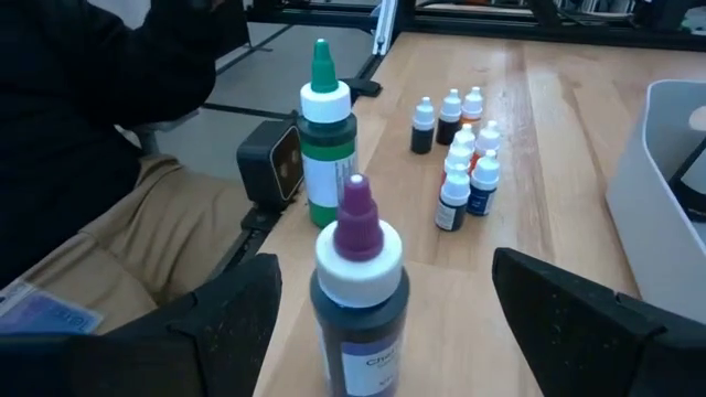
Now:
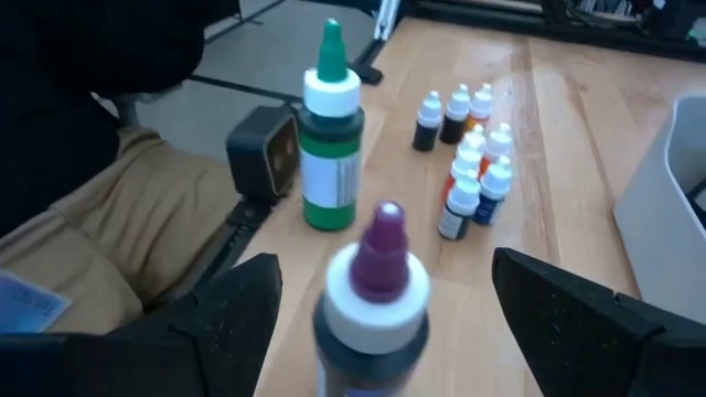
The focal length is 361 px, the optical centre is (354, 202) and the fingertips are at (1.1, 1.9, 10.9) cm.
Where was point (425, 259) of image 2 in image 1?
[422, 250]
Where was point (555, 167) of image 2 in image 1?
[548, 159]
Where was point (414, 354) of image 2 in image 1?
[398, 308]
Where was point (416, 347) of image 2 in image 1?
[400, 303]
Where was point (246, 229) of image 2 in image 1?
[259, 233]
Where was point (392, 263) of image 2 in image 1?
[365, 224]
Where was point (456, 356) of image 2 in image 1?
[452, 333]
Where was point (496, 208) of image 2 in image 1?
[490, 199]
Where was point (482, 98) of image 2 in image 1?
[473, 100]
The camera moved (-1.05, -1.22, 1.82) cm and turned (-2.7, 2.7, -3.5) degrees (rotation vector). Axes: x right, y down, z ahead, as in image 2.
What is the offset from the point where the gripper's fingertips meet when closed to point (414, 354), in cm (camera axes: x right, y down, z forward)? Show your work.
Same point in image 1: (398, 308)
Lens distortion: small
Without the rotation = (398, 308) rotated by (2.7, -2.7, 3.5) degrees = (374, 291)
Disparity in y = 291 - 354 = -63 px
Pixels from centre = 291 - 202 = 89 px
Depth = (focal length * move down - pixels from centre * move ahead) / disparity = (361 * (-1.22) - 89 * 1.82) / (-63) = (-440.42 - 161.98) / (-63) = -602.4 / (-63) = 9.6 cm
Right of the camera = (x - centre x) * depth / focal length = (414 - 354) * 9.6 / 361 = 1.6 cm
Down from the camera = (y - centre y) * depth / focal length = (354 - 202) * 9.6 / 361 = 4.0 cm
Offset = (right, down, depth) - fingertips = (1.6, 4.0, 9.6) - (1.1, 1.9, 10.9) = (0.5, 2.1, -1.3) cm
Between the fingers? maybe
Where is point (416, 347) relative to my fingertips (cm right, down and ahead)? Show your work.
Same point in image 1: (400, 303)
Lens distortion: small
Without the rotation = (400, 303) rotated by (2.7, -2.7, 3.5) degrees = (377, 287)
Disparity in y = 287 - 347 = -60 px
Pixels from centre = 287 - 202 = 85 px
Depth = (focal length * move down - pixels from centre * move ahead) / disparity = (361 * (-1.22) - 85 * 1.82) / (-60) = (-440.42 - 154.7) / (-60) = -595.12 / (-60) = 9.9 cm
Right of the camera = (x - centre x) * depth / focal length = (416 - 354) * 9.9 / 361 = 1.7 cm
Down from the camera = (y - centre y) * depth / focal length = (347 - 202) * 9.9 / 361 = 4.0 cm
Offset = (right, down, depth) - fingertips = (1.7, 4.0, 9.9) - (1.1, 1.9, 10.9) = (0.6, 2.1, -1.0) cm
Between the fingers? maybe
